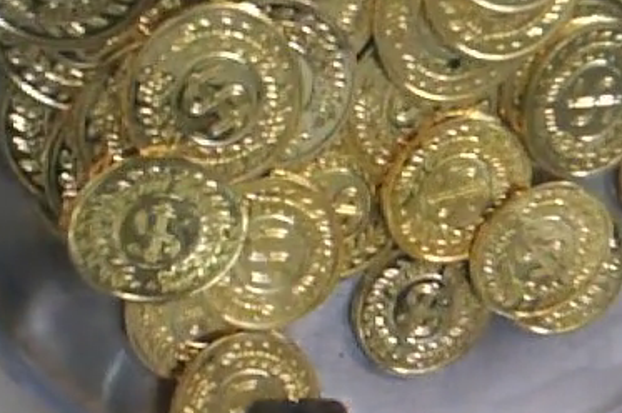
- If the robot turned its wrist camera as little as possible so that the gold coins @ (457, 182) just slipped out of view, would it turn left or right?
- left
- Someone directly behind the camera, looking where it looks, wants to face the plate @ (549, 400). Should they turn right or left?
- right
